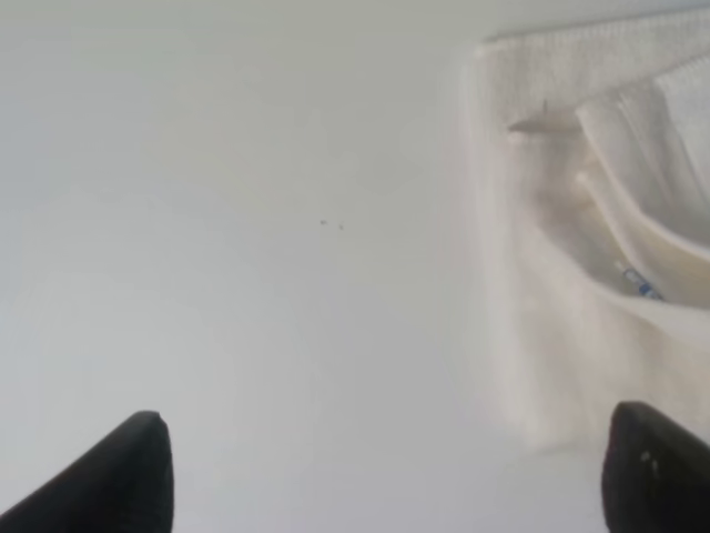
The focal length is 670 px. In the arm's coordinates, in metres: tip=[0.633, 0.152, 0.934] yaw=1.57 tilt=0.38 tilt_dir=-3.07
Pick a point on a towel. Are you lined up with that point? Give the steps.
Towel: at (598, 254)
Going straight down, the gripper lands at: (378, 326)
Error right in the image ≈ 0.094 m
Error up in the image ≈ 0.033 m
Image right, in the arm's axes = (cos(yaw), sin(yaw)) = (cos(1.57), sin(1.57)) = (0.001, 1.000)
Image up, in the arm's axes = (-sin(yaw), cos(yaw)) = (-1.000, 0.001)
Move = error right × image right + error up × image up = 0.094 × (0.001, 1.000) + 0.033 × (-1.000, 0.001) = (-0.033, 0.094) m
Target = tip + move = (0.633, 0.152) + (-0.033, 0.094) = (0.600, 0.246) m
Distance to move = √((-0.033)² + 0.094²) = 0.100 m
Lined up (within 0.02 m)? 0.100 ≥ 0.02, so no
